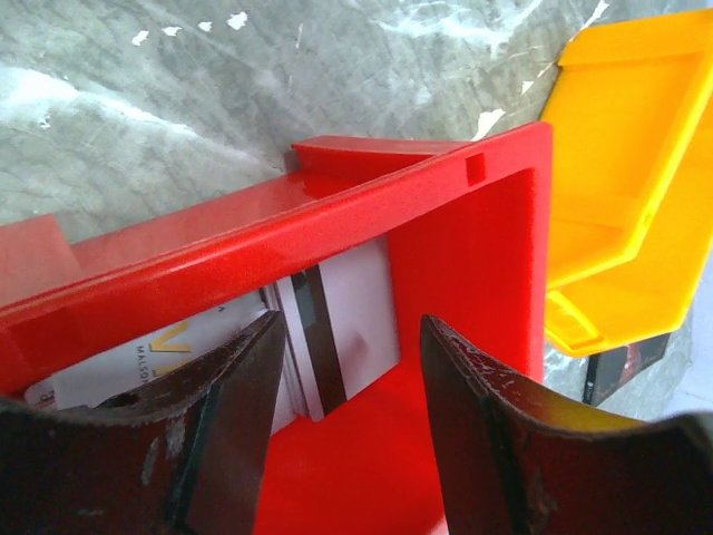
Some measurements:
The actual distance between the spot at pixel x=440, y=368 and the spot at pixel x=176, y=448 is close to 7.5 centimetres.
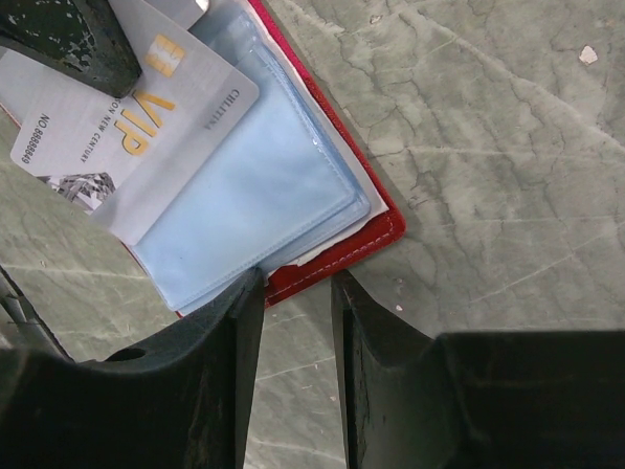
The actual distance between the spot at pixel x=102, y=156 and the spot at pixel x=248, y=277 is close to 6.7 centimetres.
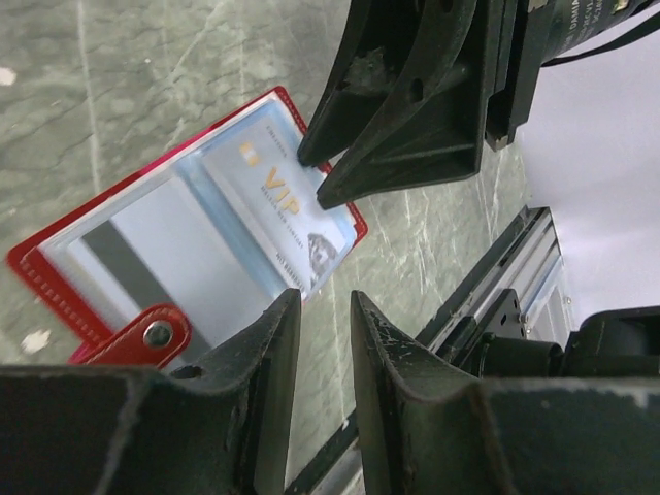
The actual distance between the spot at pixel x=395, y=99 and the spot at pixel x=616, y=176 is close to 46.1 centimetres.
